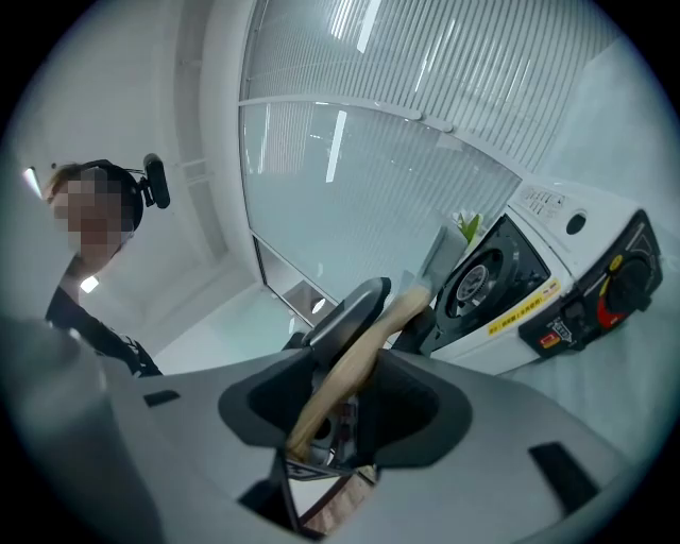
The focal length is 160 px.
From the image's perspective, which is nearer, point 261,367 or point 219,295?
point 261,367

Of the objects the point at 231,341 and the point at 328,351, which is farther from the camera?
the point at 231,341

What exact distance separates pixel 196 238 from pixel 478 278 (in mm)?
2801

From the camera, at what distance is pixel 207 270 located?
2156 millimetres

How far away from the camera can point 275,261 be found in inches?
79.41

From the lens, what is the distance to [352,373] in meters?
0.08

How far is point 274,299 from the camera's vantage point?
2025mm

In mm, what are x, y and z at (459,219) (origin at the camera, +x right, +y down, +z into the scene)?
(296, -130, 345)

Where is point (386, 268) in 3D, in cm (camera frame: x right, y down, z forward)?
(20.6, -1.2, 74.5)

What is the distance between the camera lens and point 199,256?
6.487 ft

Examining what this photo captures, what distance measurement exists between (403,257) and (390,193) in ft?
0.88

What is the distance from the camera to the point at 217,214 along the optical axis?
1975 millimetres

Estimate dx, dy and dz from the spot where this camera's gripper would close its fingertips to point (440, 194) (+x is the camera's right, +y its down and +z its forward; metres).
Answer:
(0.326, -0.301, 0.343)

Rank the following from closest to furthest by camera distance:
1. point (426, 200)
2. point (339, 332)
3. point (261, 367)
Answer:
point (261, 367), point (339, 332), point (426, 200)

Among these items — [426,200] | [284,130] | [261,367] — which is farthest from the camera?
[284,130]

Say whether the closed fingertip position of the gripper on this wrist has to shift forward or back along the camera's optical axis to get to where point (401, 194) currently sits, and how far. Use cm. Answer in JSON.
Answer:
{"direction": "forward", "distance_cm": 42.3}

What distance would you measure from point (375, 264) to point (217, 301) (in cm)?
230.7

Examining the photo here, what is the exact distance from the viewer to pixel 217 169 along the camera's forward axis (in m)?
1.28

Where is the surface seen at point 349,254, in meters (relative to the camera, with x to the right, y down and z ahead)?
(0.034, -0.086, 0.845)

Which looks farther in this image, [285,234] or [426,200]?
[285,234]

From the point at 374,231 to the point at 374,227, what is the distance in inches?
0.58

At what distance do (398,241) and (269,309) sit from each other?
6.050ft

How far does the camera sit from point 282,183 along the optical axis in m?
0.86

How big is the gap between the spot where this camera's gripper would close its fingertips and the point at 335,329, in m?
0.01

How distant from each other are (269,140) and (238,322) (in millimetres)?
1929

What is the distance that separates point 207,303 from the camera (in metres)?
1.88

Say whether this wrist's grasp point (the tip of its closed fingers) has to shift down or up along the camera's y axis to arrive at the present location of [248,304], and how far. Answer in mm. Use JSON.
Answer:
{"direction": "down", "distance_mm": 390}
